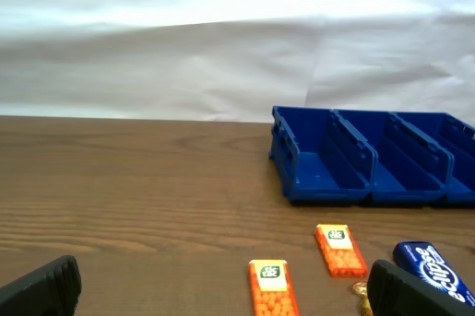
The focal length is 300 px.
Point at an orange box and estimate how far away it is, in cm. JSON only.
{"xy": [344, 258], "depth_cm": 31.1}
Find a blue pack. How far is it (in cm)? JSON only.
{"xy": [418, 257], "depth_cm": 30.3}
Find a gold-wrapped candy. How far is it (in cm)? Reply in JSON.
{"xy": [360, 286], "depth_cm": 29.1}
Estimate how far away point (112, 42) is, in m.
0.54
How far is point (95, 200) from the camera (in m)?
0.39
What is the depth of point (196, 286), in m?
0.29
